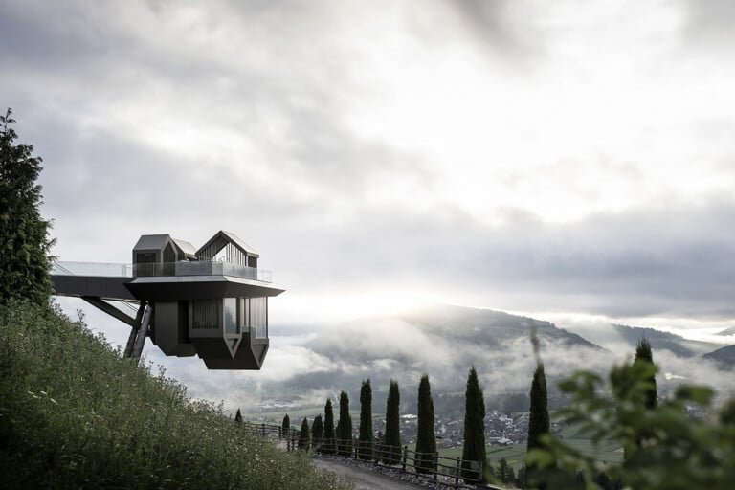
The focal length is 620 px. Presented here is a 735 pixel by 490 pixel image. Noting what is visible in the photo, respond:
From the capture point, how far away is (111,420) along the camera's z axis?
12.2m

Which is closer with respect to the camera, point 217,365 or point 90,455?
point 90,455

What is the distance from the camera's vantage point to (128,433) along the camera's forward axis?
38.7 feet

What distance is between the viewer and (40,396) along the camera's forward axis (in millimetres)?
12266

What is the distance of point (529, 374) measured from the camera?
1512 centimetres

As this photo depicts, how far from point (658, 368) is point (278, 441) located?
1831cm

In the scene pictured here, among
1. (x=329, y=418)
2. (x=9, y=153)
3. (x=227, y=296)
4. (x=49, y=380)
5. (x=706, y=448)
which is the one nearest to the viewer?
(x=706, y=448)

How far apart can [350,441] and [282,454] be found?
18.3m

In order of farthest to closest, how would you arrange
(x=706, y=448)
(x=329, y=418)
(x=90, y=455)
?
(x=329, y=418) → (x=90, y=455) → (x=706, y=448)

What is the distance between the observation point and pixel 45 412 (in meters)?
11.4

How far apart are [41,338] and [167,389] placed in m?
3.65

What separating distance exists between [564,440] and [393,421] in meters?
27.2

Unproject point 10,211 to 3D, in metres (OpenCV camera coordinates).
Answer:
(-11.72, -1.08, 20.42)

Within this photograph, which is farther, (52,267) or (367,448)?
(367,448)

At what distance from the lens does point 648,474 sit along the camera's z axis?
2252mm

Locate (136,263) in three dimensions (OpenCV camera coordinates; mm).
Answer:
(-11705, 945, 31531)

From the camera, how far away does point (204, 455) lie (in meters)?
12.1

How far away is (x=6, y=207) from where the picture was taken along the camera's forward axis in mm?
20359

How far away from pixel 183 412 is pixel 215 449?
3.62 metres

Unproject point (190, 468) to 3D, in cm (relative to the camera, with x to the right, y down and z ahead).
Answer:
(-332, 420, 1170)

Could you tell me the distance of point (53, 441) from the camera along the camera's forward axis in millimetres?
10297

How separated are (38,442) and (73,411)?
183 centimetres

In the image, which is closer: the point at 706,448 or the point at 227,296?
the point at 706,448
